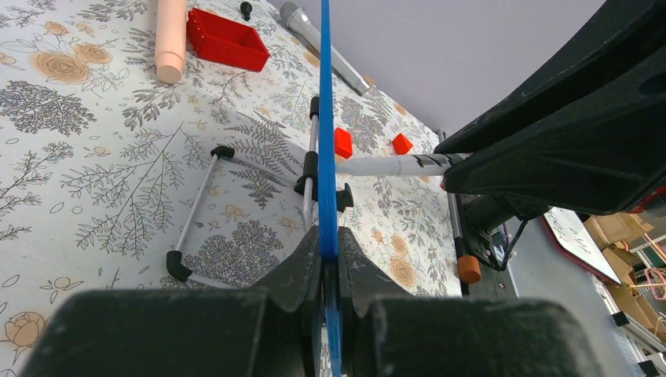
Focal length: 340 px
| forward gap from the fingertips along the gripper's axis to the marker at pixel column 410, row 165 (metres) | 0.024 |
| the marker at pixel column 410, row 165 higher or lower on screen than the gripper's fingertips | higher |
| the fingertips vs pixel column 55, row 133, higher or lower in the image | lower |
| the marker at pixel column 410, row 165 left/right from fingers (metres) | 0.036 to the right |
